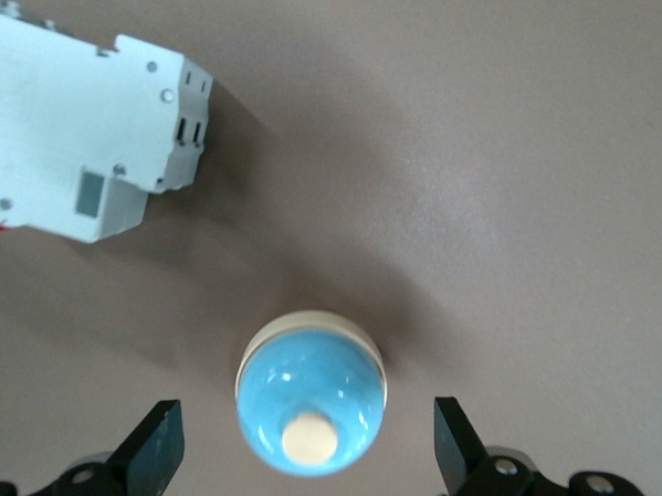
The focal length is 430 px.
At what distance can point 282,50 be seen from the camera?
0.16 metres

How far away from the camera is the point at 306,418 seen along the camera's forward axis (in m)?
0.15

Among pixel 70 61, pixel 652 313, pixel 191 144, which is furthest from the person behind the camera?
pixel 652 313

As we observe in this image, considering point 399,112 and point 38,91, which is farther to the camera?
point 399,112

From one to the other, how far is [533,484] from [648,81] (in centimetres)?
15.3

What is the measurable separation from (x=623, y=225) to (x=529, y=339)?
0.06 metres

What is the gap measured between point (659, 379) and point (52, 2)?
28.8cm

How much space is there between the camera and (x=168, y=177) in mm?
141

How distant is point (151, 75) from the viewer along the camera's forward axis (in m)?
0.13

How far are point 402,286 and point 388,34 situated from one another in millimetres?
97

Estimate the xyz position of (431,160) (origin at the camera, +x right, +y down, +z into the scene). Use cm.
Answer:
(3.9, -3.4, 16.6)

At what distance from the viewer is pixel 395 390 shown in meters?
0.19

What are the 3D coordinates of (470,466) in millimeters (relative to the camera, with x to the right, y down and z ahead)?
(37, 57, 111)

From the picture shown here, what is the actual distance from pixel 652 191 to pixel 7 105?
233 mm

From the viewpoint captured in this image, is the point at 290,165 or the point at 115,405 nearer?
the point at 290,165

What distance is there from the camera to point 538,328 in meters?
0.18

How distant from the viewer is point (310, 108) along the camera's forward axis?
16.2 centimetres

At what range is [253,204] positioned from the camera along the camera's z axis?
17.0 centimetres

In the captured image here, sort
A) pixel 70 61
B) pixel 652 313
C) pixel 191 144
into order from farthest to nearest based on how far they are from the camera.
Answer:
pixel 652 313, pixel 191 144, pixel 70 61

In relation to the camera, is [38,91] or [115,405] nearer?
[38,91]

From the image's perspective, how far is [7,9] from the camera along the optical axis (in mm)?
129

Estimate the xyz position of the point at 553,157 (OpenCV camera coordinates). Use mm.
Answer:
(87, -36, 166)

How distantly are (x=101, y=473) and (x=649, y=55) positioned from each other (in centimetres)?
22.5
